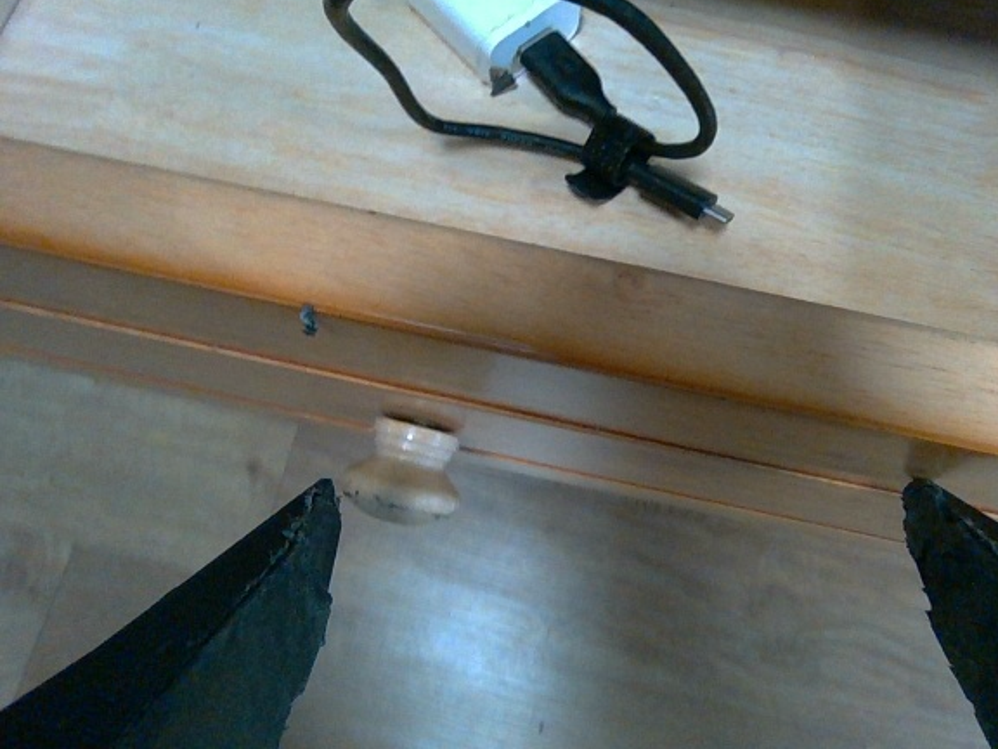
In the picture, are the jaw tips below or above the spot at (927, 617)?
above
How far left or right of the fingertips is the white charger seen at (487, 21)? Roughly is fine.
left by 3 centimeters
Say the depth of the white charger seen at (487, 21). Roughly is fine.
20 centimeters
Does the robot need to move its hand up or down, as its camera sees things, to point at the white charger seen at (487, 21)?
up
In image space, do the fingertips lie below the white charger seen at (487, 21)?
yes
